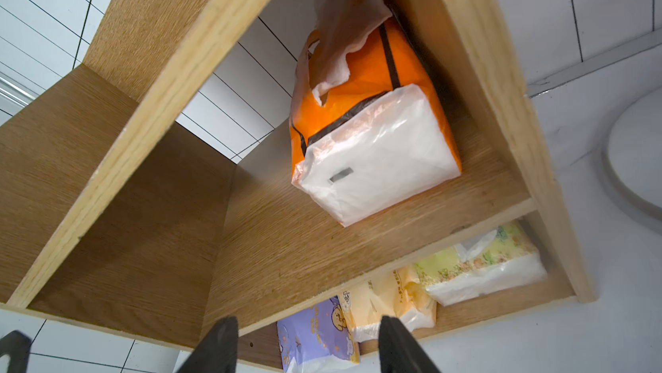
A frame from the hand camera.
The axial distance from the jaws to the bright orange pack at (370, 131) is 8 cm.
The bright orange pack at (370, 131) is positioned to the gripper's right.
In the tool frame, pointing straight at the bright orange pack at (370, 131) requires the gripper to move up.
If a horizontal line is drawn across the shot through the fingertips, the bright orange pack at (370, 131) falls above it.
